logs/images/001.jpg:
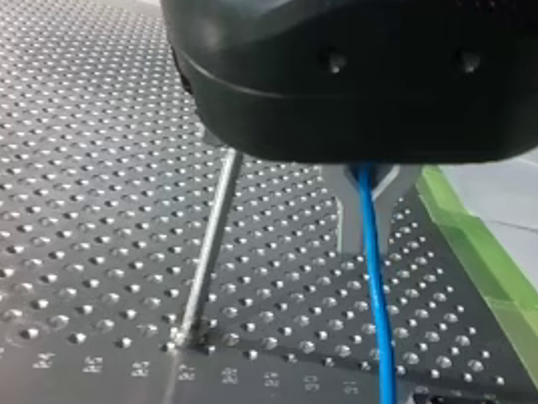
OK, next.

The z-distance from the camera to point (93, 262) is 337 mm.
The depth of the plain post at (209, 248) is 273 mm.
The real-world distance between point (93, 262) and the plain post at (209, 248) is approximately 94 mm.
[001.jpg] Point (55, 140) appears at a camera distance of 440 mm.
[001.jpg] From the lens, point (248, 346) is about 304 mm away.
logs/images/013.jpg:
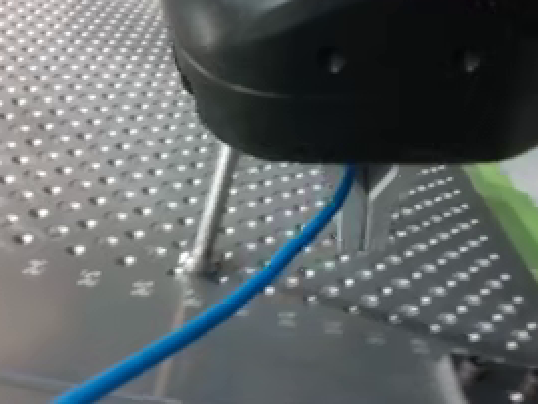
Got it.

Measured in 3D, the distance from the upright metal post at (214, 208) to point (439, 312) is 122 mm.
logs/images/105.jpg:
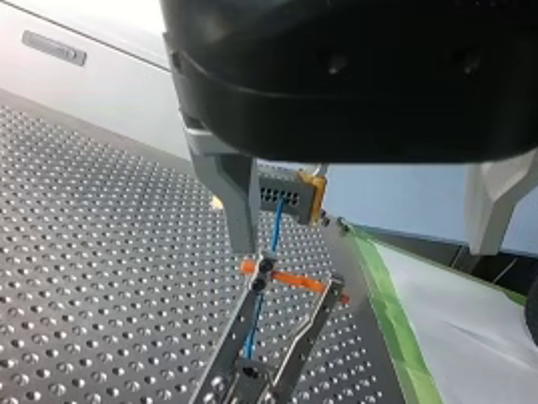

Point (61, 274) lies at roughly 460 mm from the camera.
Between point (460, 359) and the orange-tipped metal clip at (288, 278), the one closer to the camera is the orange-tipped metal clip at (288, 278).
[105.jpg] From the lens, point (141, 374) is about 390 mm away.
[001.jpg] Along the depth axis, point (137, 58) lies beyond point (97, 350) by 353 mm.
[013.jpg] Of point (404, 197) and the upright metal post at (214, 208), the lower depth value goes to the upright metal post at (214, 208).
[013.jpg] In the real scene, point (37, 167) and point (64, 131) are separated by 43 mm, point to point.
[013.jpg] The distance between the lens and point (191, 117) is 401 mm.
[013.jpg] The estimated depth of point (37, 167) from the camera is 299 mm.
